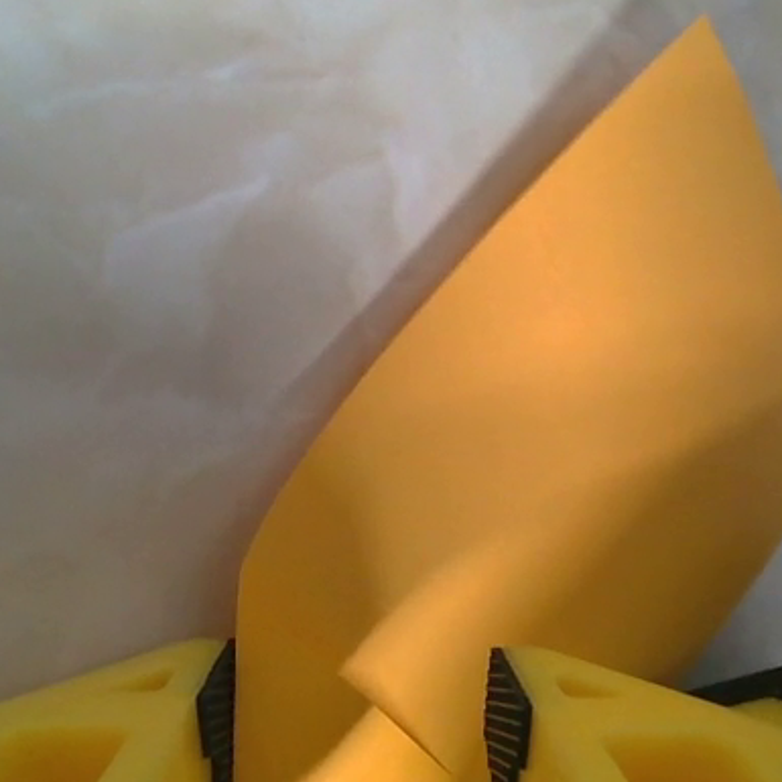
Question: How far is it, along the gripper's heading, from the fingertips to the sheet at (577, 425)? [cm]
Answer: About 3.8 cm

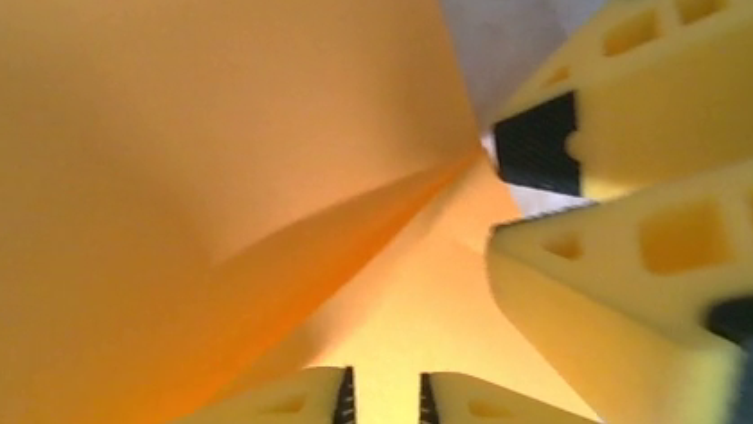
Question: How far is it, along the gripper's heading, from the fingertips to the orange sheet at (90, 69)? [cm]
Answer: About 1.8 cm

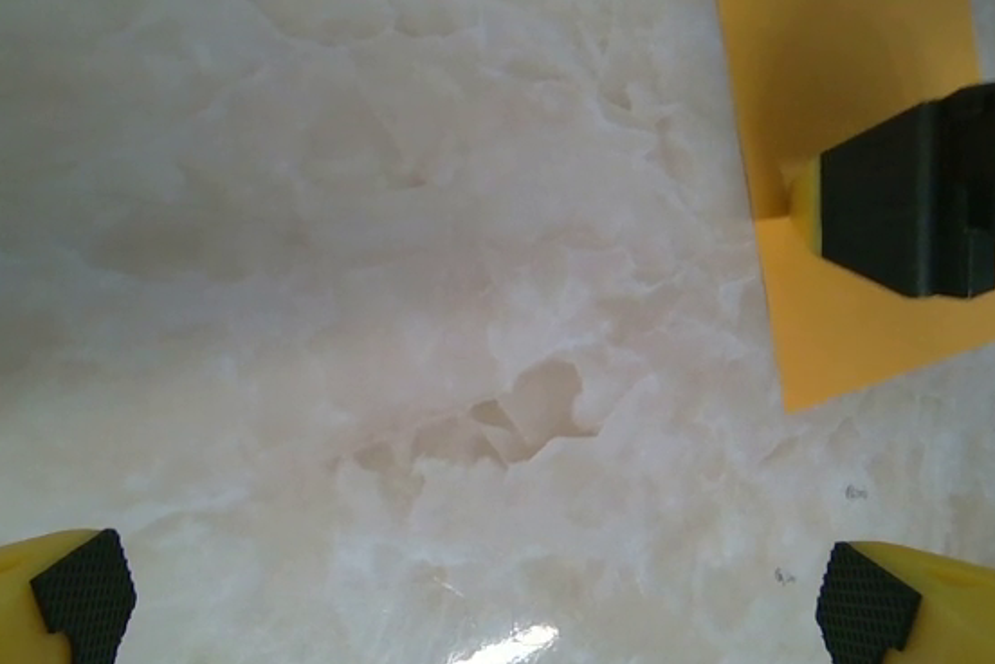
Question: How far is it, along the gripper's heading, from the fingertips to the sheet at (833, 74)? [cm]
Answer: About 24.9 cm

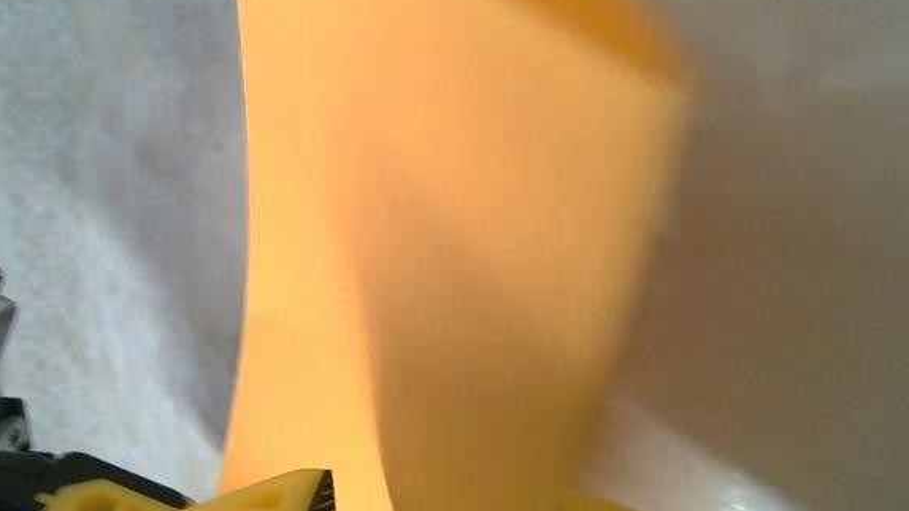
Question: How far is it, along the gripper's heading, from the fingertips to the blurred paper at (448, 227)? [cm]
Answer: About 5.0 cm

